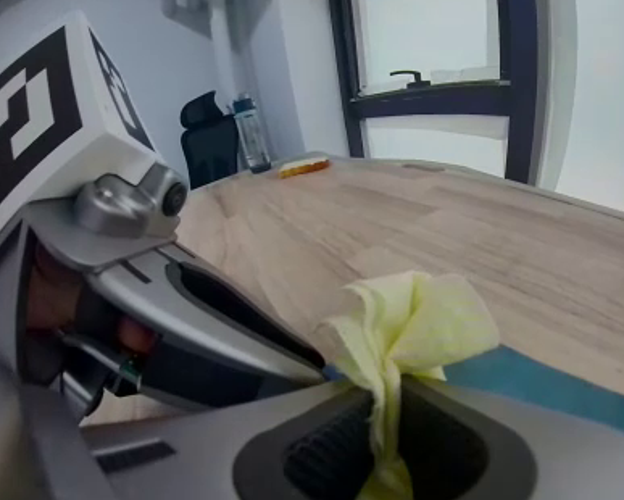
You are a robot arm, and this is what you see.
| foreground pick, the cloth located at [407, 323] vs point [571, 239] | cloth located at [407, 323] |
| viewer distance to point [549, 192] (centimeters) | 24.6 |
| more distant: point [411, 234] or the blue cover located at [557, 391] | point [411, 234] |
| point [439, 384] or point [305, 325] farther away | point [305, 325] |
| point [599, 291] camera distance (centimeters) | 9.8 |
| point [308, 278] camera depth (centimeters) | 22.8 |
